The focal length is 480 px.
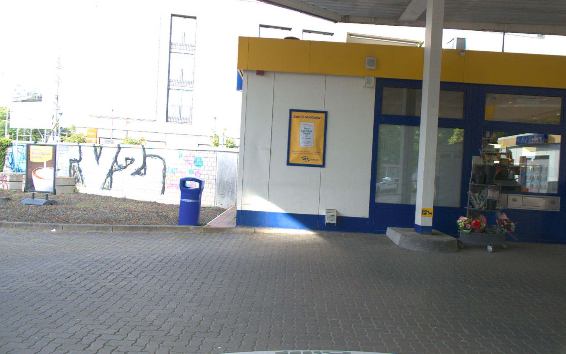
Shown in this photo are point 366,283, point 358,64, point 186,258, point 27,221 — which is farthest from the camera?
point 27,221

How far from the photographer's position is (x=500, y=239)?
8.12 meters

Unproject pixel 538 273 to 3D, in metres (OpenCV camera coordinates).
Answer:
(3.56, 1.34, 6.76)

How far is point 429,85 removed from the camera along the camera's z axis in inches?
330

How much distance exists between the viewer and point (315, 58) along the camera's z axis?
9.13 meters

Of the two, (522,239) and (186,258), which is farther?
(522,239)

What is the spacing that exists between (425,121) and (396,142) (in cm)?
97

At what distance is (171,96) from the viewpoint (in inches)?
1638

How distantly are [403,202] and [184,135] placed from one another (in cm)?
3219

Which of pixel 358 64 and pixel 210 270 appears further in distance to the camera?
pixel 358 64

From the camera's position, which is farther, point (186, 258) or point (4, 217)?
point (4, 217)

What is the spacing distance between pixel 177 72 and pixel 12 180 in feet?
74.1

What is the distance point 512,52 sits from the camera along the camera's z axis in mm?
9133

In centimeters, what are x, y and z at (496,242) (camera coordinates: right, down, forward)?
(356, 111, 808)

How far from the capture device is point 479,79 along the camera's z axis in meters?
9.16

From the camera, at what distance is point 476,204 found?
8.37 m

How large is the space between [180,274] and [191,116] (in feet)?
114

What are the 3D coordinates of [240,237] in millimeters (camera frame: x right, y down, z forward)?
(-860, 1114, 8731)

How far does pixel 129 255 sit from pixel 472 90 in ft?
22.6

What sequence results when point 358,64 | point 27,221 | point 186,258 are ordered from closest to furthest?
point 186,258, point 358,64, point 27,221

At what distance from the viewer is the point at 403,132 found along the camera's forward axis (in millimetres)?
9346

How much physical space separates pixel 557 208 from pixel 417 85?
3.56 metres

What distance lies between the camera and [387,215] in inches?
366
